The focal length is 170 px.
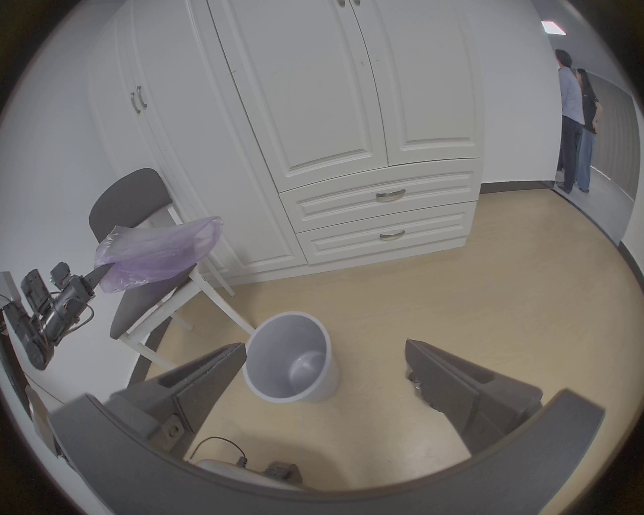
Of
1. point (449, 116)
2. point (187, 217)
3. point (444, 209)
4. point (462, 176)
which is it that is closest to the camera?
point (449, 116)

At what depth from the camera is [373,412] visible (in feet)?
1.28

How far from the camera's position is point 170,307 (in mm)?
405

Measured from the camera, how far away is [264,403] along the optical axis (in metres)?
0.47

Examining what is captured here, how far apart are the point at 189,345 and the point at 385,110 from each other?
131.8cm

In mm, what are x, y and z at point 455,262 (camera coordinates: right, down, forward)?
(624, 21, 691)

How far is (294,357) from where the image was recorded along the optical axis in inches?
21.77

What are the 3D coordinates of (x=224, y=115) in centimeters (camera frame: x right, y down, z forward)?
(-31.4, -45.9, 41.7)

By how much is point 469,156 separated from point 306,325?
31.48 inches

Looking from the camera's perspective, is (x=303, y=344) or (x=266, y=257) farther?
(x=266, y=257)

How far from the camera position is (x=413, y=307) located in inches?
23.91

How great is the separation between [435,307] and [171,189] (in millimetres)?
1187

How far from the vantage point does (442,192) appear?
563 mm

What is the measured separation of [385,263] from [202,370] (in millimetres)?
842

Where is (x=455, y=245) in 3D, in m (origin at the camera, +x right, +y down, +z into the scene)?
(0.661, -0.063, 0.731)

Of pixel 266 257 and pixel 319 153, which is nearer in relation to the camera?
pixel 319 153

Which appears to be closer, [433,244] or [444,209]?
[444,209]

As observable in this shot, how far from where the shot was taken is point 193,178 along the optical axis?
0.55 metres

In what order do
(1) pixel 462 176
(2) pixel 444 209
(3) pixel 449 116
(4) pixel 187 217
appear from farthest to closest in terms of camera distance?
(4) pixel 187 217 > (2) pixel 444 209 > (1) pixel 462 176 > (3) pixel 449 116

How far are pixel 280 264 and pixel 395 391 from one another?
709mm

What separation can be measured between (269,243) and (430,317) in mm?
719

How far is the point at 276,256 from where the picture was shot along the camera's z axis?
0.81 metres

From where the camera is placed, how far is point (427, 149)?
18.60 inches
